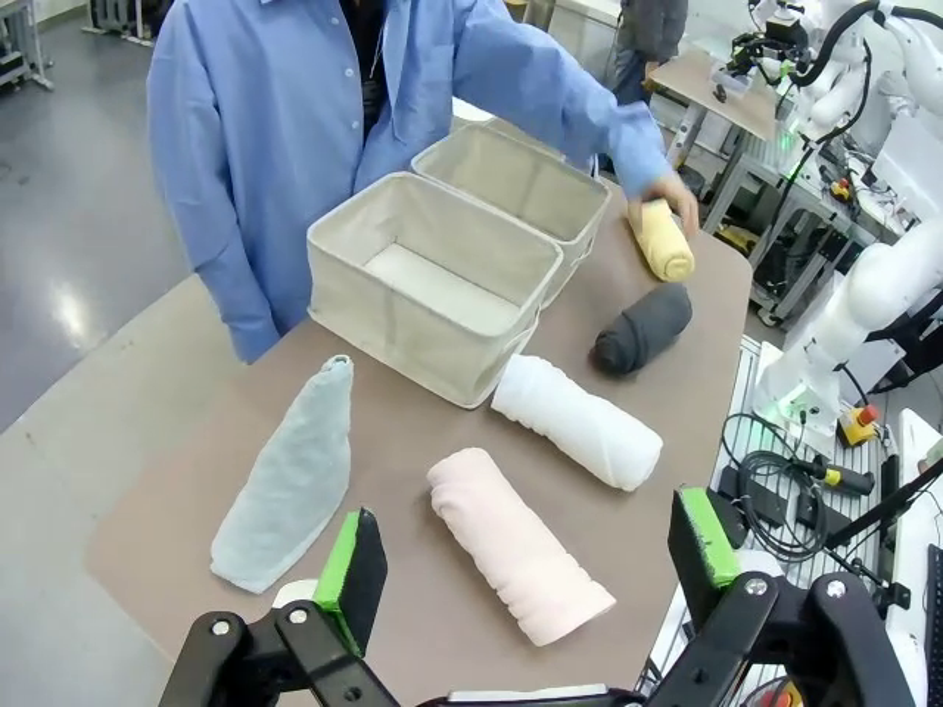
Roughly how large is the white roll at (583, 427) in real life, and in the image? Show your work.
Actual size ≈ 21.1 cm
Edge pixels: (502, 375), (651, 470)
Size in the image = √((651 − 502)² + (470 − 375)²) = 177 px
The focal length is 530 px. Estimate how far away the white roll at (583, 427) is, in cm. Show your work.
Depth = focal length × actual size ÷ size in the image = 530 × 21.1 ÷ 177 = 63.2 cm
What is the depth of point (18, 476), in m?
1.21
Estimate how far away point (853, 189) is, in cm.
180.2
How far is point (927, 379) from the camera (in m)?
2.41
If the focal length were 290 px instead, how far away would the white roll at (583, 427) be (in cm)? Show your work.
Depth = focal length × actual size ÷ size in the image = 290 × 21.1 ÷ 177 = 34.6 cm
